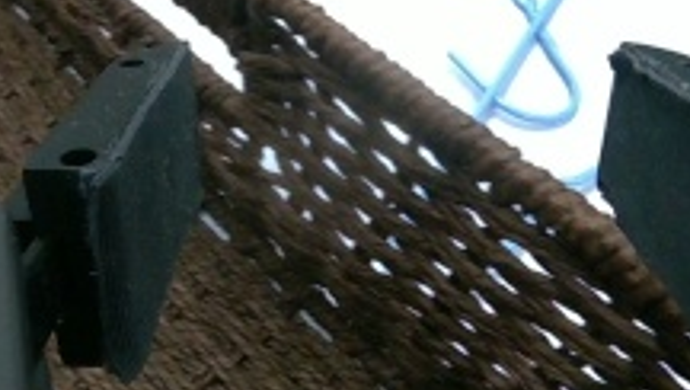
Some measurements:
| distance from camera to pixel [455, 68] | 322 millimeters |
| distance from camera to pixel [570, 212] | 134 millimeters |
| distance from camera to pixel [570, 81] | 321 millimeters |
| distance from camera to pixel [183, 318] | 236 millimeters |
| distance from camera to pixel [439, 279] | 172 millimeters |
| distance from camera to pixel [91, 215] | 76 millimeters |
